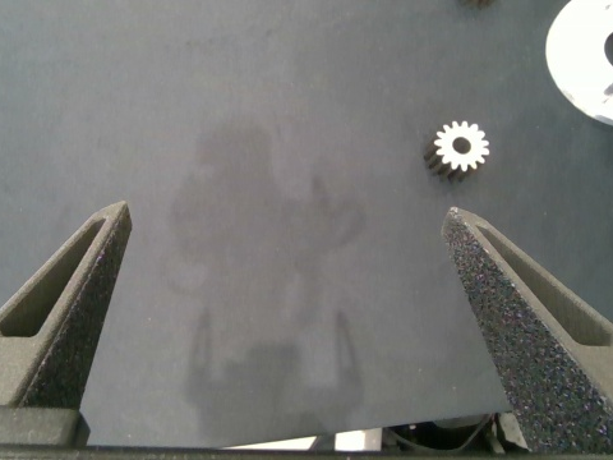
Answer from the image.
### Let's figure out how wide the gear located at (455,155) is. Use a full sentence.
Measured across, the gear located at (455,155) comes to 3.9 cm.

